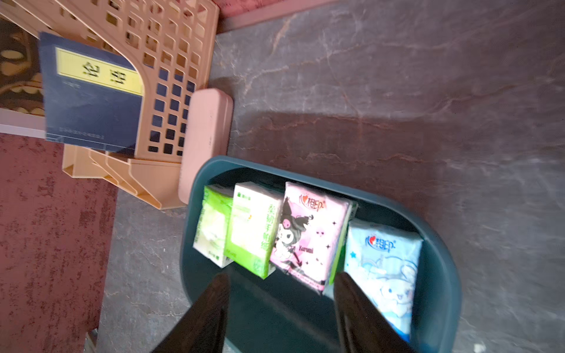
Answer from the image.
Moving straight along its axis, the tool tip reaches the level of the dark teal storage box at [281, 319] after 0.067 m.
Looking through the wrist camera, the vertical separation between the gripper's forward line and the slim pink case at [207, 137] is 0.004 m up.
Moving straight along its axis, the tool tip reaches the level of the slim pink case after 0.208 m.
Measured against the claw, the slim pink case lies left.
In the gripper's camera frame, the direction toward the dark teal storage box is down.
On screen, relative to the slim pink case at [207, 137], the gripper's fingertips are lower.
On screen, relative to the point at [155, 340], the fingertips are higher.
